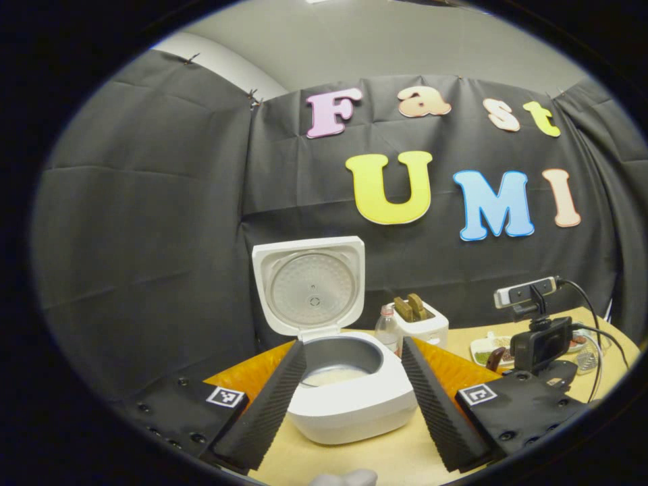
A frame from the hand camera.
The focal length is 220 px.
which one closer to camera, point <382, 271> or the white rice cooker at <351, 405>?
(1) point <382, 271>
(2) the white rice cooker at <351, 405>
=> (2)
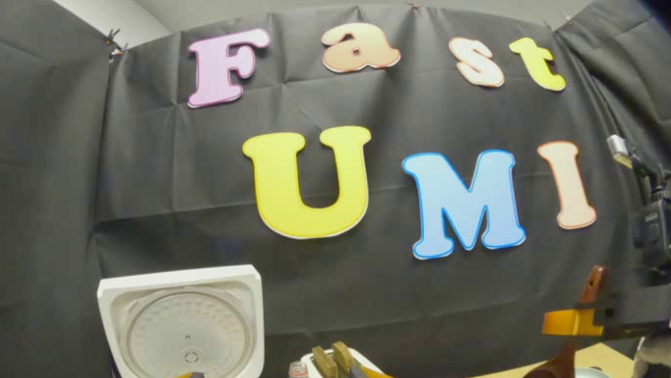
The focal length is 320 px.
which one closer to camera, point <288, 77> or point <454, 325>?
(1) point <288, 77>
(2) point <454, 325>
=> (2)
